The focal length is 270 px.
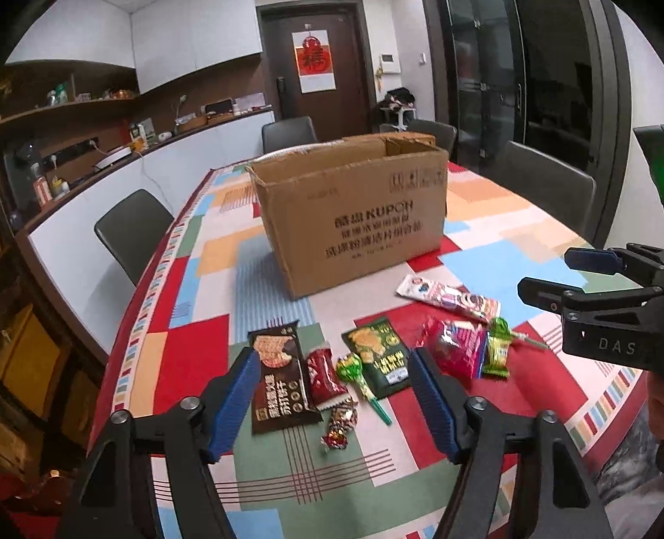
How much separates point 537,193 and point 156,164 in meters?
2.079

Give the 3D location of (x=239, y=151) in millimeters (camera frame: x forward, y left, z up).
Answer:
(1887, 740, 953)

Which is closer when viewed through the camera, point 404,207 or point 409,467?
point 409,467

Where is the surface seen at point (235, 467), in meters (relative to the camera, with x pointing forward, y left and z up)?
(0.170, 0.084, -0.170)

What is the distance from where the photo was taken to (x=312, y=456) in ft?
0.585

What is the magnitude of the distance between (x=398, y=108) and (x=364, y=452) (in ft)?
8.092

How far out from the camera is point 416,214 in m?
0.324

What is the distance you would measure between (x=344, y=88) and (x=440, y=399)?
110.20 inches

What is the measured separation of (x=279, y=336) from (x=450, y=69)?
2.241 metres

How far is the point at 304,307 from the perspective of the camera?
1.061 feet

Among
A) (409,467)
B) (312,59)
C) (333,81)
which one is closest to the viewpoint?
(409,467)

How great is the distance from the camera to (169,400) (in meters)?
0.226

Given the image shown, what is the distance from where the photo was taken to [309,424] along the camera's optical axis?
7.96 inches

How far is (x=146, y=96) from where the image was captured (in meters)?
1.486

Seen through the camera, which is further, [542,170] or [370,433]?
[542,170]

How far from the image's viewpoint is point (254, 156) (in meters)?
1.941

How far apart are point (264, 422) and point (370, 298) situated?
0.190 metres

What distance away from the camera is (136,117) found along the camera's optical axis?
1600 millimetres

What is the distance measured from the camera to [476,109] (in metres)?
1.450

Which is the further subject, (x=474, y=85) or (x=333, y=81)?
(x=333, y=81)

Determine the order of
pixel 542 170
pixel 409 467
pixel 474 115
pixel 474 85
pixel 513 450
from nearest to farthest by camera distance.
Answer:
1. pixel 513 450
2. pixel 409 467
3. pixel 542 170
4. pixel 474 85
5. pixel 474 115

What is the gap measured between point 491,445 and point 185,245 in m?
0.599

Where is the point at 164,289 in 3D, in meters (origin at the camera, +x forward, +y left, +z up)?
(0.396, 0.292, -0.031)
